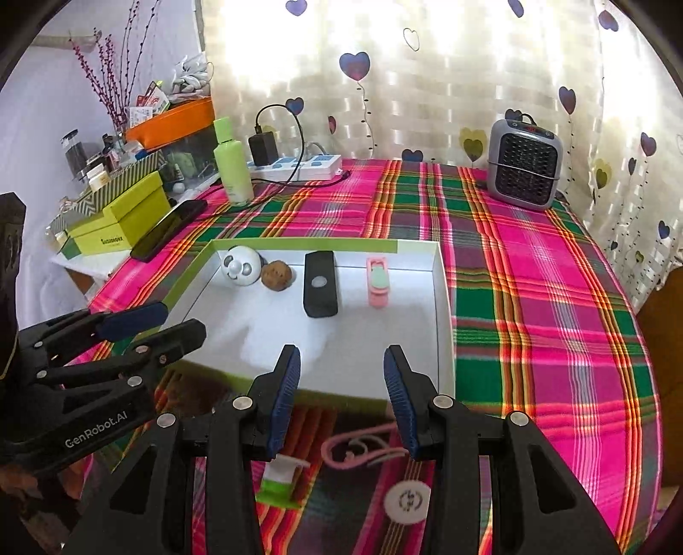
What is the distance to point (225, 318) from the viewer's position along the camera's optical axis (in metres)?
0.230

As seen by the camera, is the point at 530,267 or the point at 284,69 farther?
the point at 284,69

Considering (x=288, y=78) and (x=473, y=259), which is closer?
(x=473, y=259)

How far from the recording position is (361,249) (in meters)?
0.241

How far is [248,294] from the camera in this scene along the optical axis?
0.815ft

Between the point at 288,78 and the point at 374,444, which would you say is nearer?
the point at 374,444

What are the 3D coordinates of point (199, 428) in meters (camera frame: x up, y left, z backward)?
(-0.046, 0.045, -0.067)

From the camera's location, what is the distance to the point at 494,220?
303 millimetres

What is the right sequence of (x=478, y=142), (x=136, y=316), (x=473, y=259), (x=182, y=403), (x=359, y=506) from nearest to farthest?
(x=359, y=506), (x=136, y=316), (x=182, y=403), (x=473, y=259), (x=478, y=142)

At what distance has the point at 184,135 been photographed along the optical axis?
0.451 meters

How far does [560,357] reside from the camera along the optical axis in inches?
6.11

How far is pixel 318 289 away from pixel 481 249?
0.613 ft

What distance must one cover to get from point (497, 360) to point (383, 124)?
0.492 metres

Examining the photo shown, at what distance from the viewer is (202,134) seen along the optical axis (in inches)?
19.39

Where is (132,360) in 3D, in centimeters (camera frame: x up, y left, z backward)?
(-3.4, 9.6, -9.0)

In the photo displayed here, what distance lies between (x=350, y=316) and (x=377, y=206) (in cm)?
18.9

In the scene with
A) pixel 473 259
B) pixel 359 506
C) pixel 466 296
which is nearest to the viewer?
pixel 359 506

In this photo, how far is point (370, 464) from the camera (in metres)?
0.133

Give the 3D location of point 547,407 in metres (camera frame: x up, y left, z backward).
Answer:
(-0.088, -0.152, -0.131)

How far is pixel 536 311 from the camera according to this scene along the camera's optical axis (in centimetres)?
19.3

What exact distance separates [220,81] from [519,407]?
75.4 cm

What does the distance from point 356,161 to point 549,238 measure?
39.0 cm

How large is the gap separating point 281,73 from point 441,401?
655 mm
